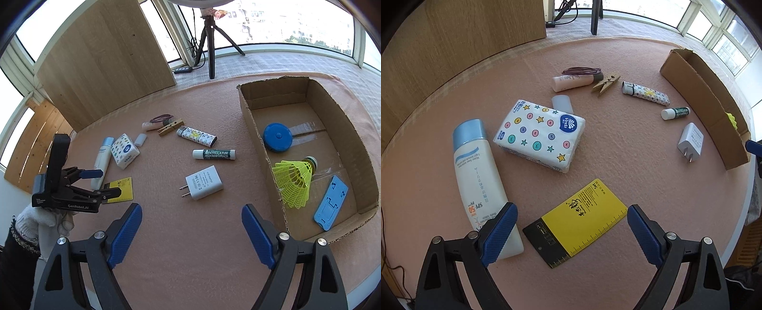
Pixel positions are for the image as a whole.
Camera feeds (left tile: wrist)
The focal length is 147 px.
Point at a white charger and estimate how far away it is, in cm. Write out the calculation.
Position in the image: (203, 182)
Edges: (194, 173), (204, 196)
Span in the image = √((204 - 194)² + (196 - 173)²) = 25 px
Physical span ≈ 3.7 cm
Depth = focal length · physical span / span in the image = 147 · 3.7 / 25 = 21.8 cm
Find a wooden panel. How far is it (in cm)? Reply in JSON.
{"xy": [107, 62], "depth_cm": 32.2}
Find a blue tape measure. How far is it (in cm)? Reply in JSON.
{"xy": [277, 139], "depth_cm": 19.6}
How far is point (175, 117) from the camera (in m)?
0.323
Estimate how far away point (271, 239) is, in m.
0.067
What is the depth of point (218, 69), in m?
0.378
